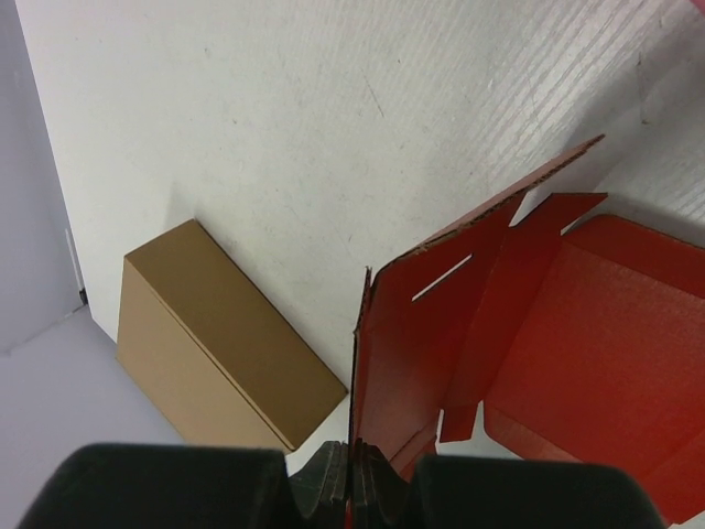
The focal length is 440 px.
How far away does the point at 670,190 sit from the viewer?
0.134 meters

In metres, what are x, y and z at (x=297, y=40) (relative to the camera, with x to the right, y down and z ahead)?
(-0.023, -0.099, 0.192)

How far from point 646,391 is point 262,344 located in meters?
0.228

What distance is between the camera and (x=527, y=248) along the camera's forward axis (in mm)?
159

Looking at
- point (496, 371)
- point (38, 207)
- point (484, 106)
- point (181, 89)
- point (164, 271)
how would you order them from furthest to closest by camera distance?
1. point (38, 207)
2. point (164, 271)
3. point (181, 89)
4. point (496, 371)
5. point (484, 106)

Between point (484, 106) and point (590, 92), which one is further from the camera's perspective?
point (484, 106)

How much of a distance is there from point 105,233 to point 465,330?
1.624 ft

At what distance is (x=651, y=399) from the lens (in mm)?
163

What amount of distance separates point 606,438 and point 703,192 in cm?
11.1

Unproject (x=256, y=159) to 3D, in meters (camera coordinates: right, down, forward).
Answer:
(-0.056, -0.062, 0.259)

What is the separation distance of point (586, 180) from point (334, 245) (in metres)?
0.144

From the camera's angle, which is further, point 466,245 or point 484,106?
point 484,106

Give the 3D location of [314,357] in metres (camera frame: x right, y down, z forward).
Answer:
(-0.027, 0.070, 0.323)

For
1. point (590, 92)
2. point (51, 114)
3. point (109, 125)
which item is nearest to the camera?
point (590, 92)

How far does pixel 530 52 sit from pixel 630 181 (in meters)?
0.053

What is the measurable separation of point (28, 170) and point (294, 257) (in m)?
0.414

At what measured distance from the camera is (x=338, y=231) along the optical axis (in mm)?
248

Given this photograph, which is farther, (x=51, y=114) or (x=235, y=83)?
(x=51, y=114)

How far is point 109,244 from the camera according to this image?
541mm

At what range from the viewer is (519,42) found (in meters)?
0.137

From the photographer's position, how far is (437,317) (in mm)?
147

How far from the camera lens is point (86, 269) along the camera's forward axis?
2.266 feet

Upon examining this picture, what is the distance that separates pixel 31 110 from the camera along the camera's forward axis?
452 mm
